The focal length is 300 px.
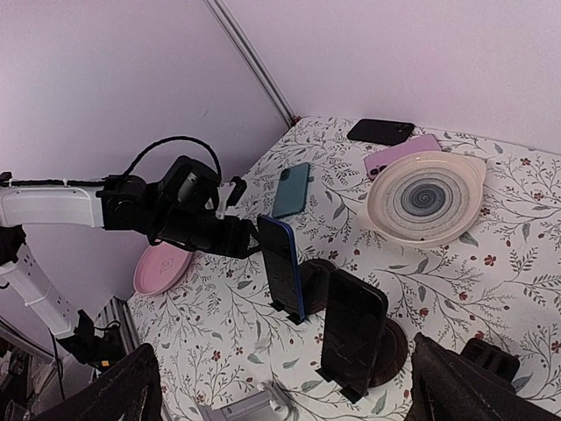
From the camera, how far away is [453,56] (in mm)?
375

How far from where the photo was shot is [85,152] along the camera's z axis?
592mm

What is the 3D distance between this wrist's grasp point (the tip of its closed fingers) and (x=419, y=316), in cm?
29.5

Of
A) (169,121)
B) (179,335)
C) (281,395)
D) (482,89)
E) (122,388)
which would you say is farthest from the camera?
(169,121)

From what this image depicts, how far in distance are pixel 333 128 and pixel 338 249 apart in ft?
1.20

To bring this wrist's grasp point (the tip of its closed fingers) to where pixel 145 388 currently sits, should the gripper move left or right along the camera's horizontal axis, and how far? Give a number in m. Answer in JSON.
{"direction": "left", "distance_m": 0.047}

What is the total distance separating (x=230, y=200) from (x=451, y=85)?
436 mm

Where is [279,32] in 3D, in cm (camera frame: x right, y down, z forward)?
(-0.6, -41.3, 61.6)

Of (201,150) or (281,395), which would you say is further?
(201,150)

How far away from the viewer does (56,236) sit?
596mm

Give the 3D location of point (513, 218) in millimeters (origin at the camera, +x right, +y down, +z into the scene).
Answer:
(319, 14, 327)

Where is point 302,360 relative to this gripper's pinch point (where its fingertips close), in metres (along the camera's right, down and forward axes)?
(0.026, 0.150, 0.269)

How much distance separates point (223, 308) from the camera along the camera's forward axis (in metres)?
0.50

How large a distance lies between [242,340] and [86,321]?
1.108 ft

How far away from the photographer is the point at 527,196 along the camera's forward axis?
330mm

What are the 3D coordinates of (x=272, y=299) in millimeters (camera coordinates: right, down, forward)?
(-15, 137, 440)

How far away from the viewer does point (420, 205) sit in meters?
0.42

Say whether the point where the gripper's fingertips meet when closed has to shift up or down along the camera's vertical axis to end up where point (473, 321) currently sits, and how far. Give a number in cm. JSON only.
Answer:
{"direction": "down", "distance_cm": 7.8}

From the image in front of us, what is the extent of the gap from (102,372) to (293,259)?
0.51 meters

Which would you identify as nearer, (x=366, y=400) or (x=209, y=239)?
(x=366, y=400)

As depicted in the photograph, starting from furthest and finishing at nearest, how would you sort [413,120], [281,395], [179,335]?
[413,120] > [179,335] > [281,395]

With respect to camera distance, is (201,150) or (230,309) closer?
(230,309)

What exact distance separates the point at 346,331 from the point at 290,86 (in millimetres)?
673

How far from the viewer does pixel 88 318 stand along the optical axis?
496 mm

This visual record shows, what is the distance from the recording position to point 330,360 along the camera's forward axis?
1.016 ft

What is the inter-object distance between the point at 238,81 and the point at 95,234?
558 millimetres

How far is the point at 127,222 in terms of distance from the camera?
370 millimetres
